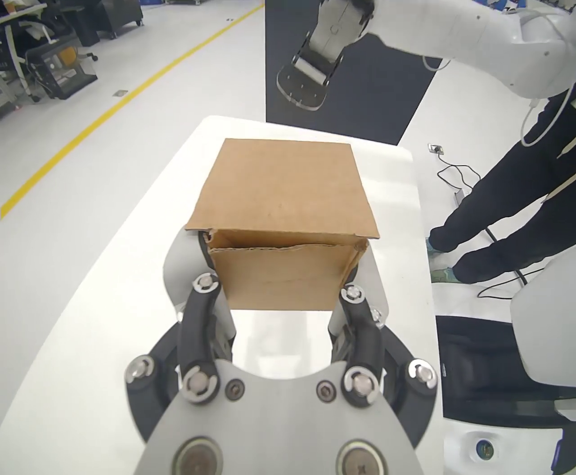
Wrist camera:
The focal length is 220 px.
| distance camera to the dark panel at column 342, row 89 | 98.0 centimetres |
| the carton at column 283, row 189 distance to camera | 10.9 centimetres |
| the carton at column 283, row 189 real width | 8.4 centimetres |
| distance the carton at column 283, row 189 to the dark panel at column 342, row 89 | 114.3 centimetres |
